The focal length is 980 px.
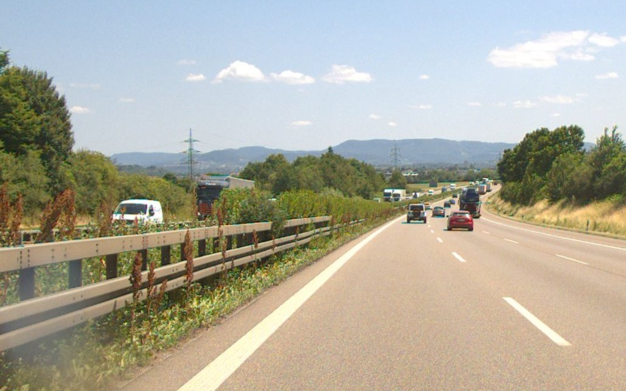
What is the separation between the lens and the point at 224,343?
11244mm

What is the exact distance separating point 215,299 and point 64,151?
219 ft

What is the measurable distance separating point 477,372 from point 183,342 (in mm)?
3554

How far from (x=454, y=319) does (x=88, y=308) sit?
5801 millimetres

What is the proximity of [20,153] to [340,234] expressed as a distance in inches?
1537

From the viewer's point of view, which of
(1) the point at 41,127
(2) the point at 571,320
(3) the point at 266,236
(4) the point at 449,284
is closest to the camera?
(2) the point at 571,320

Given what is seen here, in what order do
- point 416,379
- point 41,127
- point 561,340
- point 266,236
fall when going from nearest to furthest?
1. point 416,379
2. point 561,340
3. point 266,236
4. point 41,127

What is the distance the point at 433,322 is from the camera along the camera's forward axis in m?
13.3

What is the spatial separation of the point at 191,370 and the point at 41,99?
6818 centimetres

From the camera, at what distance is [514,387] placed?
27.7 ft

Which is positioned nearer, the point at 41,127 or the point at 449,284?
the point at 449,284

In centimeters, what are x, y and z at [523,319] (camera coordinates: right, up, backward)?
(299, -169, -1372)

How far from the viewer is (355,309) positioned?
15.1m

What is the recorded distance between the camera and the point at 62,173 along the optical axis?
7542cm

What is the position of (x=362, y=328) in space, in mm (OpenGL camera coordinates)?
(638, -1647, -12614)

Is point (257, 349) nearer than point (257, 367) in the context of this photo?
No

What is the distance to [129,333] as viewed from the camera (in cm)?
1022

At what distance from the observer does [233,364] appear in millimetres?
9753

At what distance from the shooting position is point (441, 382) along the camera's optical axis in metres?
8.69

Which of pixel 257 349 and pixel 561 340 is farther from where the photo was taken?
pixel 561 340

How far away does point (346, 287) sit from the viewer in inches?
758

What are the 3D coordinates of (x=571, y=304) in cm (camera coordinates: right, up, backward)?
(428, -173, -1589)

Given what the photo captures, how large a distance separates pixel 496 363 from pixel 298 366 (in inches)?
78.6
